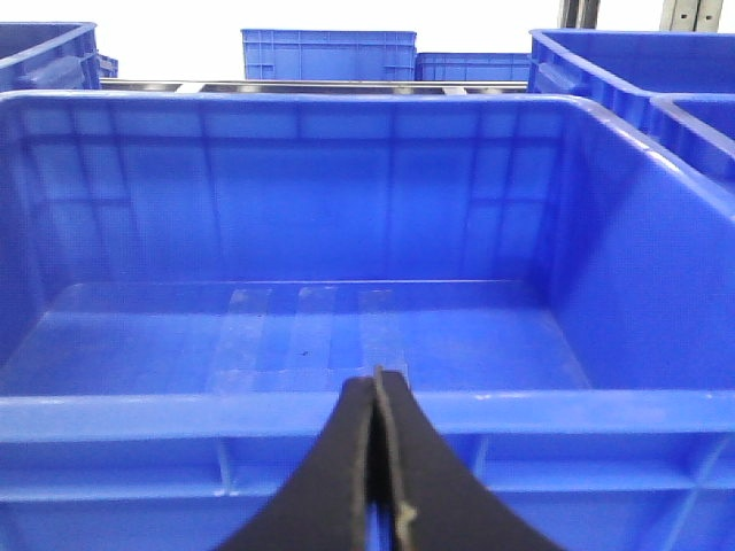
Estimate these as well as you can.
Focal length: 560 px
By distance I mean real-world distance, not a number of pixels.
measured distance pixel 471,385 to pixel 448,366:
2.2 centimeters
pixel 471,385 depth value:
37.1 centimeters
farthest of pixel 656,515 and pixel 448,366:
pixel 448,366
